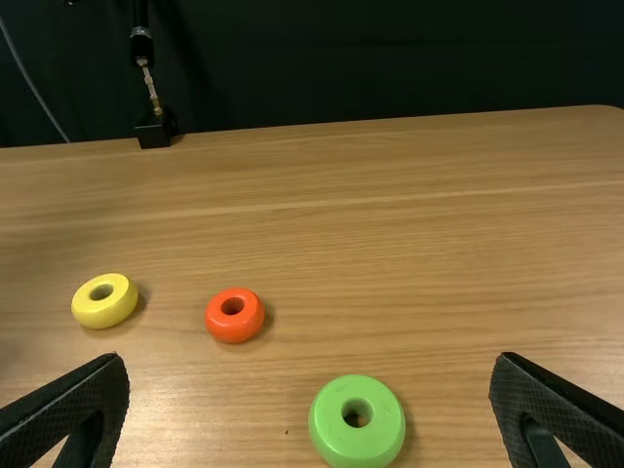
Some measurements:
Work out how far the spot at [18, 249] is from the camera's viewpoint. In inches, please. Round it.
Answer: Roughly 15 inches.
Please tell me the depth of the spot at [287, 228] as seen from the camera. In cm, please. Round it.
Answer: Roughly 38 centimetres.
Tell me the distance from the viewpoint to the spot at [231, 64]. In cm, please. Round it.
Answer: Roughly 65 centimetres.
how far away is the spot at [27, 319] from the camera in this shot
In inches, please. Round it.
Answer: Roughly 12 inches.
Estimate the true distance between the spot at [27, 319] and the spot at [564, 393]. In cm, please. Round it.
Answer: Roughly 37 centimetres.
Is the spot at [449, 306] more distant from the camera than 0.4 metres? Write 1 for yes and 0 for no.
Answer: 0
